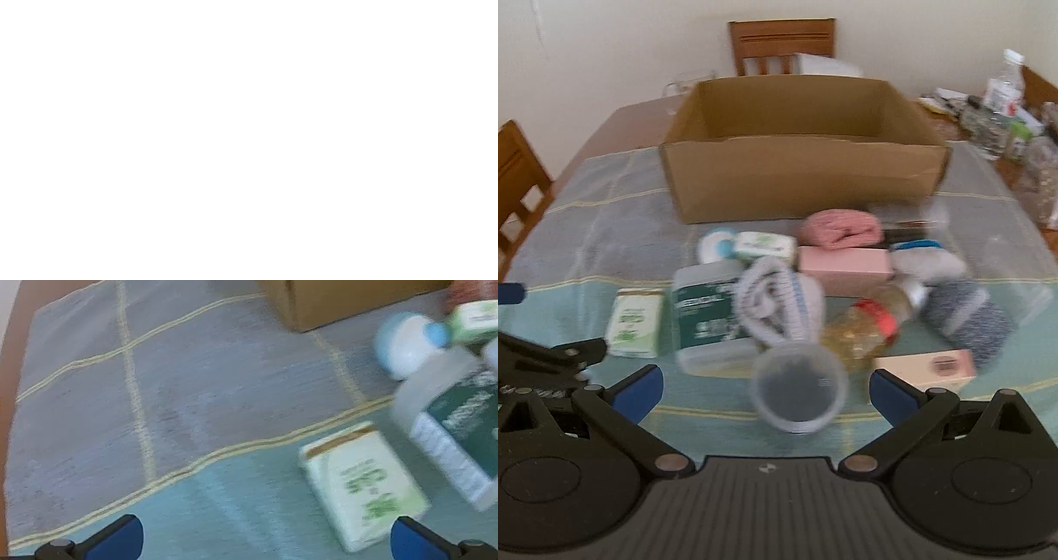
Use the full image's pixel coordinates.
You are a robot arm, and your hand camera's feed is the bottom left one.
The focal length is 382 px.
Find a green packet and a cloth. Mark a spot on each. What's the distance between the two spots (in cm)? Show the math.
Green packet: pixel (361, 486), depth ≈ 18.7 cm
Cloth: pixel (169, 371), depth ≈ 27.6 cm
Difference across the image ≈ 14.0 cm
Depth difference = 27.6 - 18.7 = 8.9 cm
Total distance = sqrt(difference across the image^2 + depth difference^2) = sqrt(14.0^2 + 8.9^2) = 16.6 cm
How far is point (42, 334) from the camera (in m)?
0.344
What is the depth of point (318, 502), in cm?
20.3
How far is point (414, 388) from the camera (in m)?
0.194
